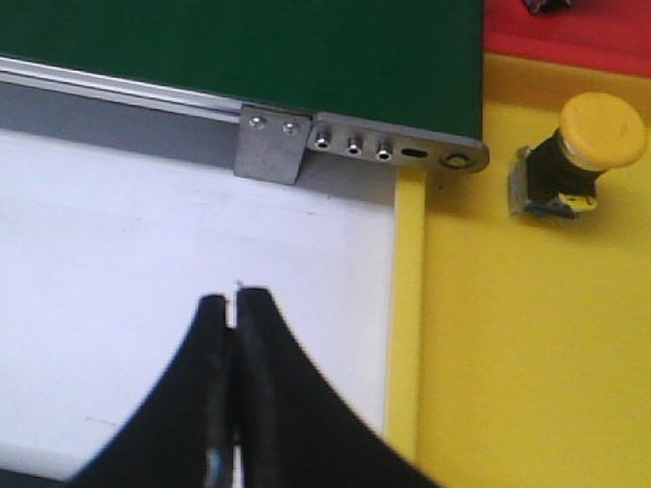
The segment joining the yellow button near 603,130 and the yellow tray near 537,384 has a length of 12.2 cm.
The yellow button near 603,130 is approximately 3.7 cm in width.
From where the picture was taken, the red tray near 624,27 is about 43.6 cm away.
